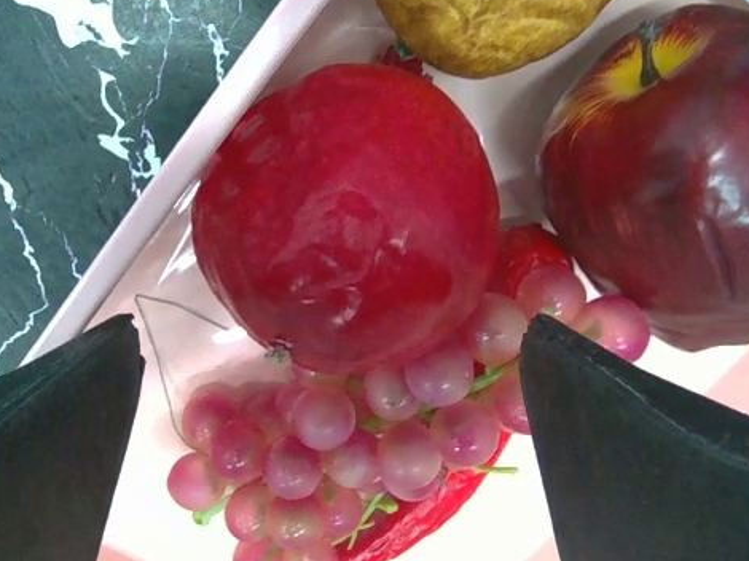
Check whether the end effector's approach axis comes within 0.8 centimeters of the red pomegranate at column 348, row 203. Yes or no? No
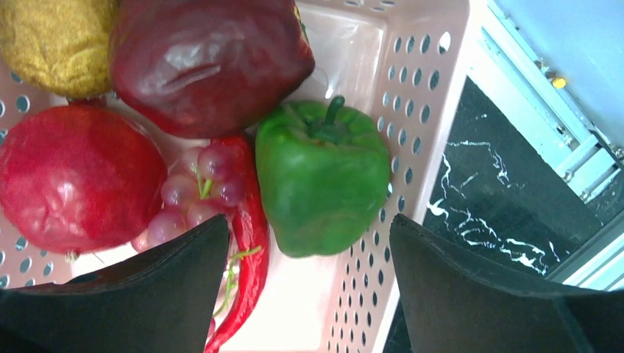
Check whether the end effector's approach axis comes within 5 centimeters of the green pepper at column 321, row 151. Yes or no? Yes
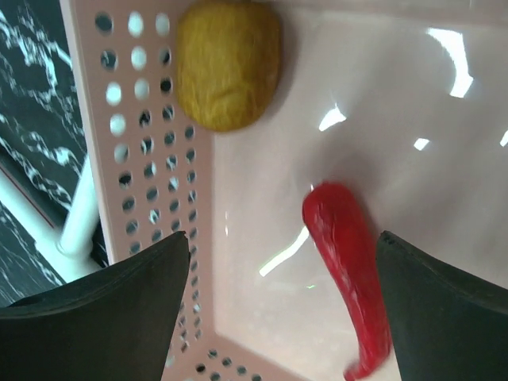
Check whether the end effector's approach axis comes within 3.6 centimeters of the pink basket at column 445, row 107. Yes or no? No
